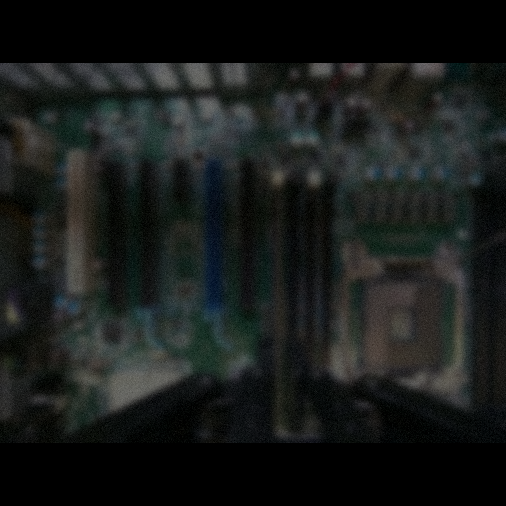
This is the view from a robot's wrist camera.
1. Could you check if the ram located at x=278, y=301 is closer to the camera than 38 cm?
Yes.
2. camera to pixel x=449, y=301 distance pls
That's 19.1 cm.
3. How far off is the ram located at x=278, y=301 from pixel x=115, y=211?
approx 11.4 cm
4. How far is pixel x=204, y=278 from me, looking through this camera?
Pixel x=204, y=278 sits about 19.6 cm away.
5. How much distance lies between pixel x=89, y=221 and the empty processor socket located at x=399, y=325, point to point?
Around 20.1 cm, point to point.
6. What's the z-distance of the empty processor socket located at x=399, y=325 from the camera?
Estimated at 19.1 cm.
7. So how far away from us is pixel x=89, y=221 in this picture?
That's 18.9 cm.
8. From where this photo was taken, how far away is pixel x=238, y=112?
Close to 19.4 cm.
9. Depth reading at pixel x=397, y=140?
Somewhere near 19.2 cm.
